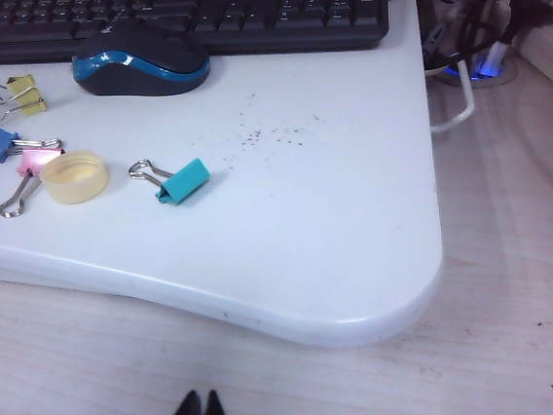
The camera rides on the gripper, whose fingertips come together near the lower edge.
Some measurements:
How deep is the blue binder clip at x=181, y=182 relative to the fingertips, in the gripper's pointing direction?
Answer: 5.4 inches
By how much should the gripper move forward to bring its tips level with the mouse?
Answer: 9.7 inches
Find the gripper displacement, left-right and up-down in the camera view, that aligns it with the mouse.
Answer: left by 2.8 inches; up by 0.8 inches
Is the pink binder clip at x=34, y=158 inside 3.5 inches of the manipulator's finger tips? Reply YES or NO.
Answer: NO
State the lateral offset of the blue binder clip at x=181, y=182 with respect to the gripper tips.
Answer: left by 1.1 inches
